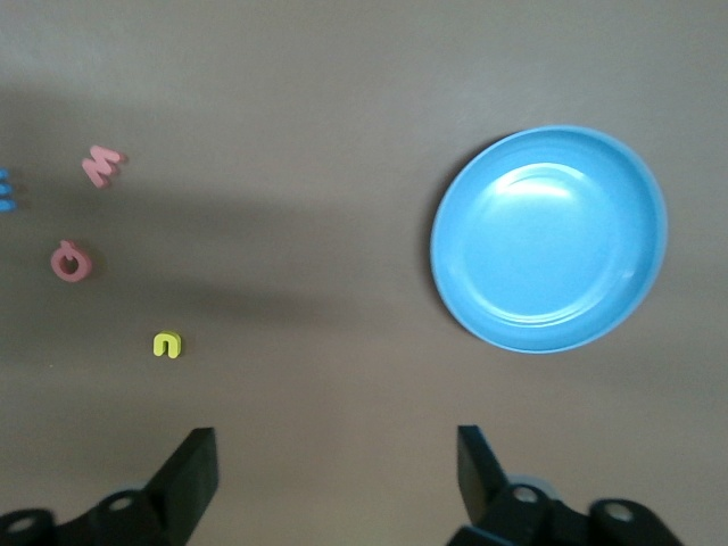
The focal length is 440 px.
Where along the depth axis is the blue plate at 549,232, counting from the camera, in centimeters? The depth is 39.2 centimeters.
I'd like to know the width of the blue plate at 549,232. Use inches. About 7.8 inches, judging by the image.
